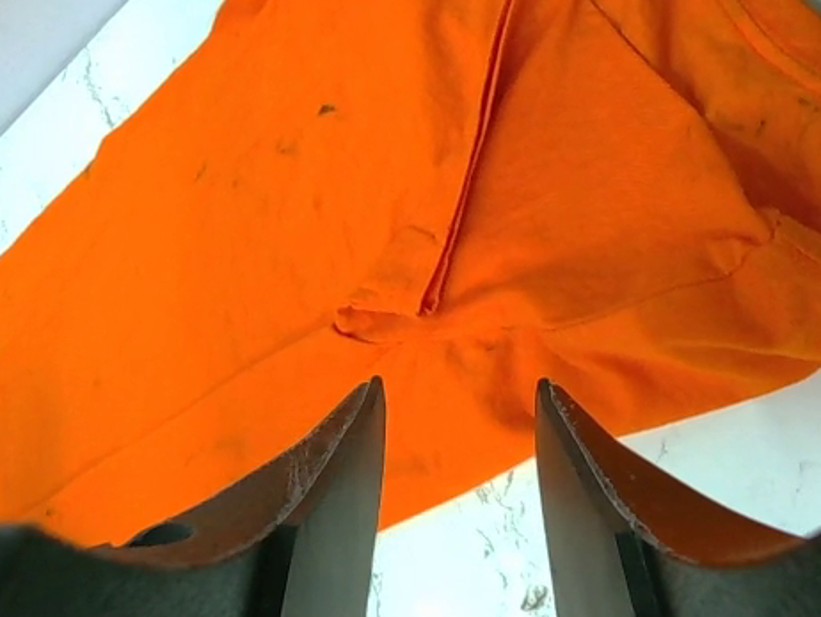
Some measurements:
**So is the orange fabric at (496, 134) left of the fingers, or right of them? Answer in a sentence.**
The orange fabric at (496, 134) is positioned to the gripper's right.

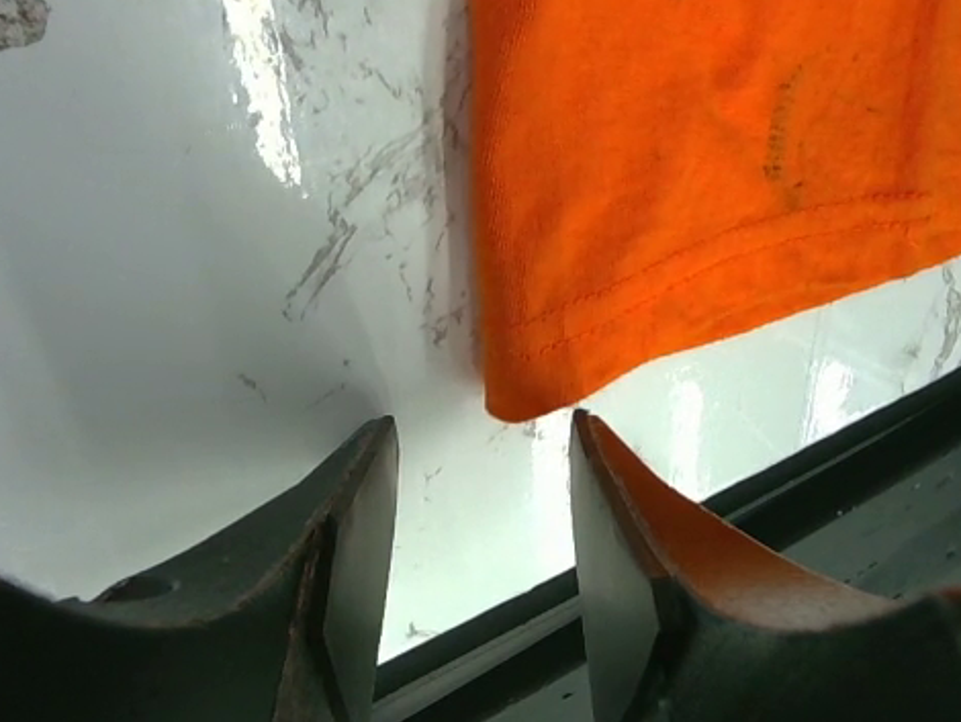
**So is the orange fabric at (784, 76) left of the fingers, or right of them? Answer in a sentence.**
The orange fabric at (784, 76) is positioned to the gripper's right.

